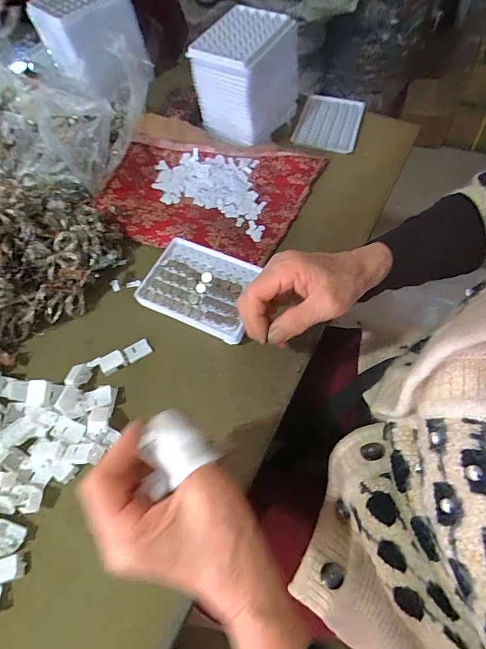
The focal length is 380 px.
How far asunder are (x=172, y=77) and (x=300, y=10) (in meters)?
1.040

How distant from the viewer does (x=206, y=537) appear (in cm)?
20.7

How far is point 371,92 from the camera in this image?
155.7cm

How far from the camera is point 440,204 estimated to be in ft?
1.317

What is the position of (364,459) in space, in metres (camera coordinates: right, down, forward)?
(0.116, 0.129, 0.362)

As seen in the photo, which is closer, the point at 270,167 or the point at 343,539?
the point at 343,539

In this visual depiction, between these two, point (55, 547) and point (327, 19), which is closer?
point (55, 547)

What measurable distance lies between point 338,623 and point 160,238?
45.2cm

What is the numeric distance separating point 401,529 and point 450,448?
0.131 m

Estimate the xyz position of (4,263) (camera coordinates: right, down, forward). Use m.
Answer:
(-0.250, -0.063, 0.396)

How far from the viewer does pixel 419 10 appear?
4.659 feet

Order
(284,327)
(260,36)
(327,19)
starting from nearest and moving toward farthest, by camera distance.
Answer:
(284,327) < (260,36) < (327,19)

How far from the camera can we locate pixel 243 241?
0.487 metres

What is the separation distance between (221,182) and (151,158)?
0.115 m

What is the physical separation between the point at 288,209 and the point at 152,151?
0.730ft

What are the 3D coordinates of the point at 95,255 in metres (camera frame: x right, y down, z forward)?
(-0.175, -0.082, 0.450)

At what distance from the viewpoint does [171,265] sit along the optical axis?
445mm

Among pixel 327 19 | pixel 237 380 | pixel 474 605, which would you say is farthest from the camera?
pixel 327 19

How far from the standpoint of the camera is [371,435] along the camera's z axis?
37.7cm

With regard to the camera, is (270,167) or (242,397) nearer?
(242,397)

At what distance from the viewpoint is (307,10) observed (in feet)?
4.558

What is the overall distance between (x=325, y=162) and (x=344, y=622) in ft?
1.799

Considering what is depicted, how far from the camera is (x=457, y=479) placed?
8.73 inches
